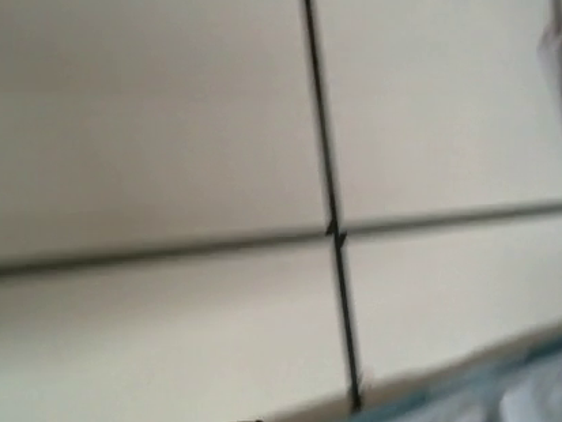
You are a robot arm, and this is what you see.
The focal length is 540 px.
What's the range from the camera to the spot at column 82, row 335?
135 millimeters
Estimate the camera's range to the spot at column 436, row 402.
161 millimeters
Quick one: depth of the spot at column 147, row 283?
140 millimeters
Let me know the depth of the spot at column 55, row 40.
141 millimeters
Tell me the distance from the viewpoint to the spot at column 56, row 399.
131 millimeters
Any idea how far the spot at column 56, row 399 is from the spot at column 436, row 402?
107 millimeters
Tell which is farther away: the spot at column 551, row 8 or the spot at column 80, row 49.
The spot at column 551, row 8
